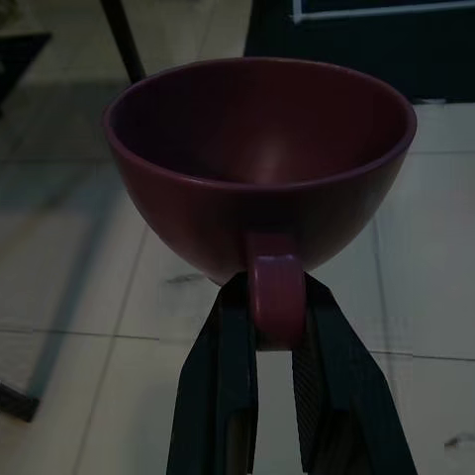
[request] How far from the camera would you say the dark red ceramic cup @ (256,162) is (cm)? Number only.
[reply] 17.9
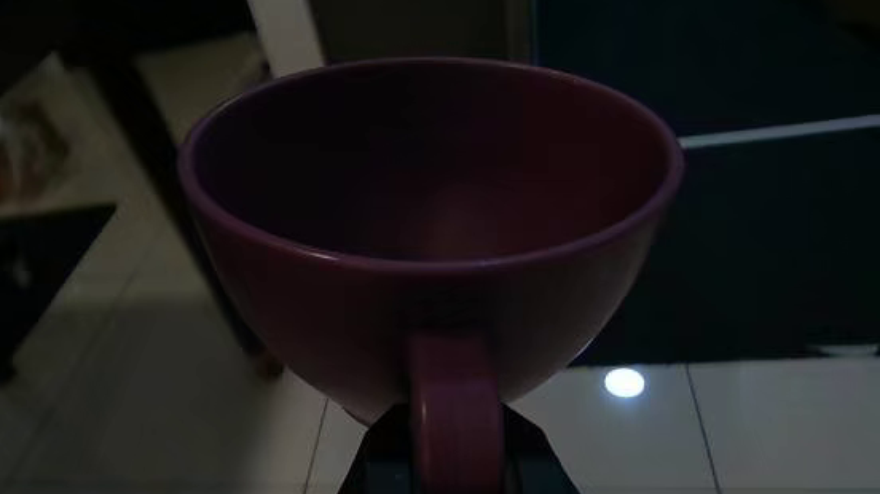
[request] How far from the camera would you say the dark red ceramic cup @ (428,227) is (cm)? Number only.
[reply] 17.6
